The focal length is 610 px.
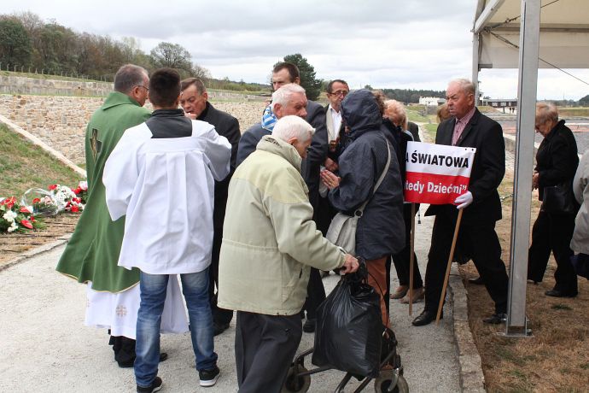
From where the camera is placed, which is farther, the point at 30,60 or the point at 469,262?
the point at 30,60

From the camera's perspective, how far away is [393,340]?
384cm

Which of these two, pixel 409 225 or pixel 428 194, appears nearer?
pixel 428 194

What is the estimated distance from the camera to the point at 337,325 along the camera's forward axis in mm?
3408

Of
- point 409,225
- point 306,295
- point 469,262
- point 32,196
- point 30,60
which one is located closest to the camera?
point 306,295

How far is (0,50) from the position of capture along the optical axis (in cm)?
4881

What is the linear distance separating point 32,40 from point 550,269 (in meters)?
55.3

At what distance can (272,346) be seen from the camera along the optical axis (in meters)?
3.27

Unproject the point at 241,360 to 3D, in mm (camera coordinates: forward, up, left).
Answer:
(3451, -926, 302)

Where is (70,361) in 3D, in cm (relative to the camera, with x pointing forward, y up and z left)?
(457, -124, 168)

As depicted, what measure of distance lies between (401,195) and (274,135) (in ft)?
3.76

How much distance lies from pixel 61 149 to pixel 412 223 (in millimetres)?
22915

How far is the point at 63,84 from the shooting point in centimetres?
4134

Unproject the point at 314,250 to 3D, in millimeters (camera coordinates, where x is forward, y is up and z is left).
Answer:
(3139, -279, -103)

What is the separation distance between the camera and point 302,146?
11.2 ft

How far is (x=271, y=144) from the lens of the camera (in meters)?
3.29

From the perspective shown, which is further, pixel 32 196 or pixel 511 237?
pixel 32 196

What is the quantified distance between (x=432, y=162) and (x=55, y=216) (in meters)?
7.41

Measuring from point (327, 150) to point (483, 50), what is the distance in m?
4.30

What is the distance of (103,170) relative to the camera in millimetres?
4234

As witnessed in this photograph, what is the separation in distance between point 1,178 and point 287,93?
37.3ft

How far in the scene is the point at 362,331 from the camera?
11.1ft

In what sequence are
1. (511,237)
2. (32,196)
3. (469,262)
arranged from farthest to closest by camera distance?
(32,196)
(469,262)
(511,237)
